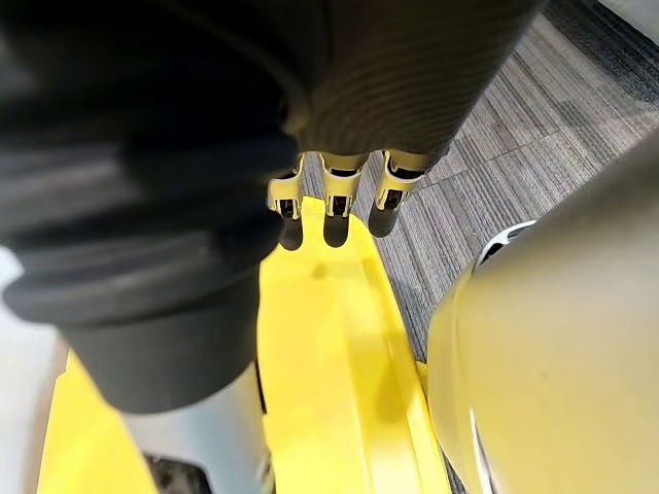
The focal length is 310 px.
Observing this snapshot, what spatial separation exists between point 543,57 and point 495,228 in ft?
1.396

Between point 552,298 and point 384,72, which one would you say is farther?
point 552,298

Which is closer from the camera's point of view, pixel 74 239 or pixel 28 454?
pixel 74 239

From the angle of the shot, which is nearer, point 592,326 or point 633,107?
point 592,326

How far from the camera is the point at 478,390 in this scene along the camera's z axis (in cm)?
12.7

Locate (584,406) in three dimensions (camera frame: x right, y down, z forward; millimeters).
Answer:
(71, 39, 83)

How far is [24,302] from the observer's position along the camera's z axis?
45 millimetres

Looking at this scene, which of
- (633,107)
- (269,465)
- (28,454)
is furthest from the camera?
(633,107)

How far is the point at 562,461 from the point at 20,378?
1.430ft

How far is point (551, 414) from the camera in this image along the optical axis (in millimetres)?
95

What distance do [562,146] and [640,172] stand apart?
673mm

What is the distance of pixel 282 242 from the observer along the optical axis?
0.152m

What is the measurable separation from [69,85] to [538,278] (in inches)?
4.54

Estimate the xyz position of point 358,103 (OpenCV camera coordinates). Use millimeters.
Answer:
(8, -32, 64)

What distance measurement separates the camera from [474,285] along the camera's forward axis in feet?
0.440

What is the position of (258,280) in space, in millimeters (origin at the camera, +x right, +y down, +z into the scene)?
(-12, 4, 63)

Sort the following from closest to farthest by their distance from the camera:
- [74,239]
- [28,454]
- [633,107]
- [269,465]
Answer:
[74,239]
[269,465]
[28,454]
[633,107]

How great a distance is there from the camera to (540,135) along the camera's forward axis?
24.07 inches

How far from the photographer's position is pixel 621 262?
7.2 cm

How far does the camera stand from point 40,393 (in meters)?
0.318

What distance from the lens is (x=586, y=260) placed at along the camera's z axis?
8.1cm

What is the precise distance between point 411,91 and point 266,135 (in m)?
0.032

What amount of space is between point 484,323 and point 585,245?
0.160 feet
